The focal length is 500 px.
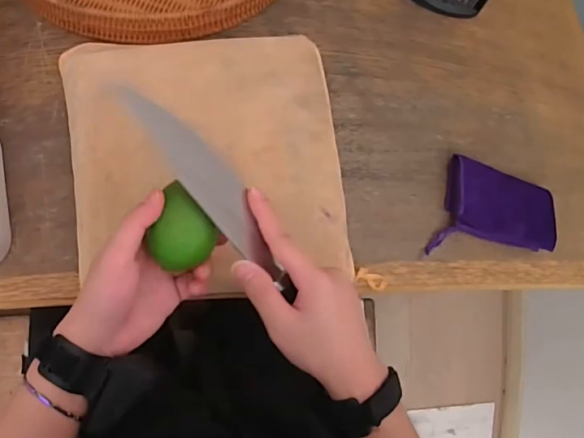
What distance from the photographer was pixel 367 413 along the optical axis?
355mm

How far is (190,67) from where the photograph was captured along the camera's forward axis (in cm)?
49.5

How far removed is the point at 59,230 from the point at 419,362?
114.9 cm

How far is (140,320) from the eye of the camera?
37.2cm

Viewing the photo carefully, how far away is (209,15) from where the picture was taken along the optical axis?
0.487 meters

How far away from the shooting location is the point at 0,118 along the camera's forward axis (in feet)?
1.521

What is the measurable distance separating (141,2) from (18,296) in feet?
1.153

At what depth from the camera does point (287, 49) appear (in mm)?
518

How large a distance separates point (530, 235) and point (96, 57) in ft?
1.693

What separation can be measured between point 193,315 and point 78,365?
0.342 m

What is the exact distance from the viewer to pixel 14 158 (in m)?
0.459

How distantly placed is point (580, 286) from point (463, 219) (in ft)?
0.790

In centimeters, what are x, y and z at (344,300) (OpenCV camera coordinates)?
(4.0, 5.9, 37.3)

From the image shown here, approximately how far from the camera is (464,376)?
4.609ft

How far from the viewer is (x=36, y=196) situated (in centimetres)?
45.8

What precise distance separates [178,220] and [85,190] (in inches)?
5.92

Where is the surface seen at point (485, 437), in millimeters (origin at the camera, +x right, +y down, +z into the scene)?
(671, 640, 1430)

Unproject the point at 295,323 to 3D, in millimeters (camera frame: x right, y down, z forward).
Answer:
(3, 75, 360)
